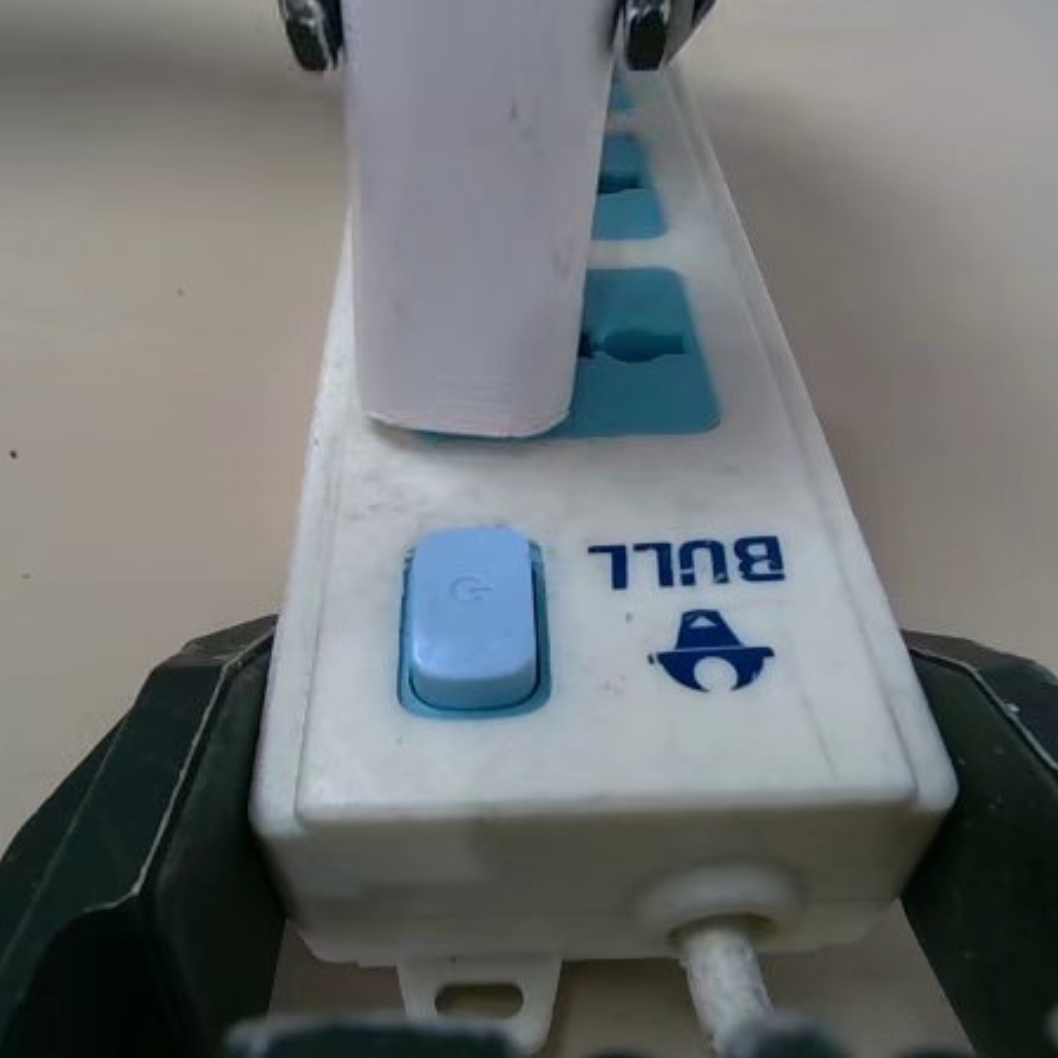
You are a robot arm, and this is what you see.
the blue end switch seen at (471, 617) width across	1.2 centimeters
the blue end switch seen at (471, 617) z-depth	7.7 centimeters
